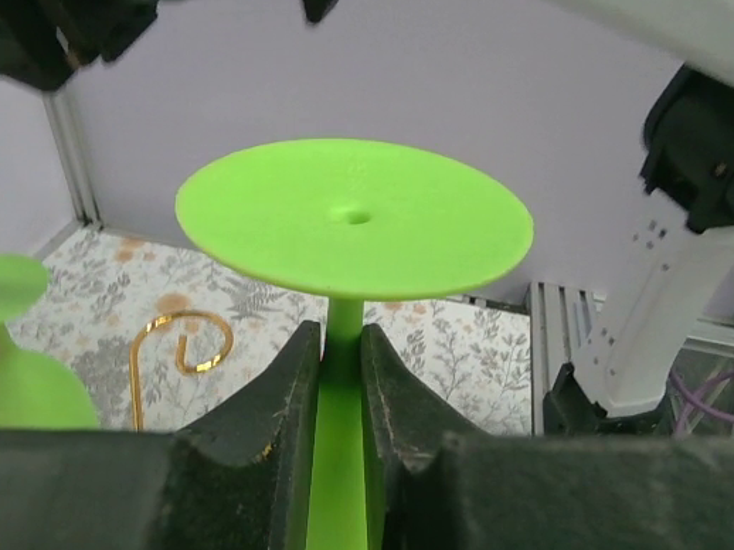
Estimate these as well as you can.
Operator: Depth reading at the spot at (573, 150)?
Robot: Around 70.8 centimetres
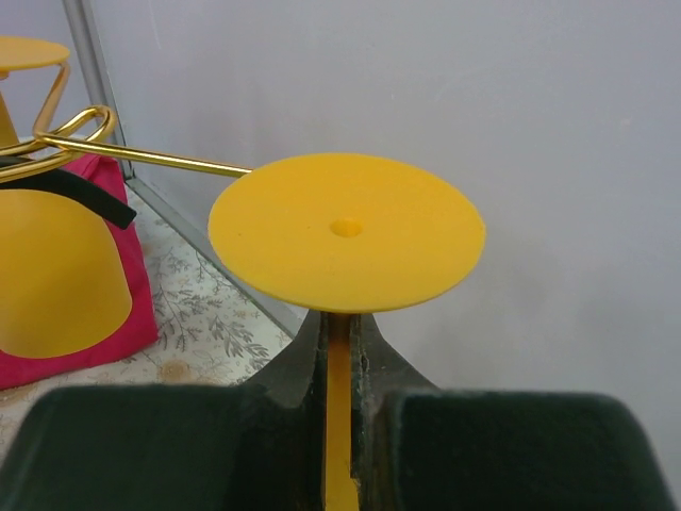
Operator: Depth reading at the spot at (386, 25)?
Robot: Around 25.8 centimetres
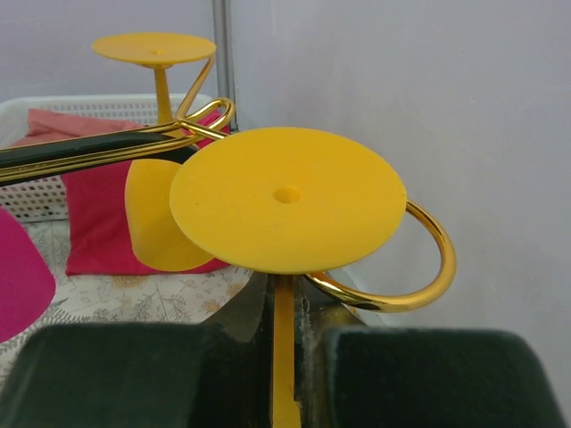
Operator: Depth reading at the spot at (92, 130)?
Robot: Around 59.2 centimetres
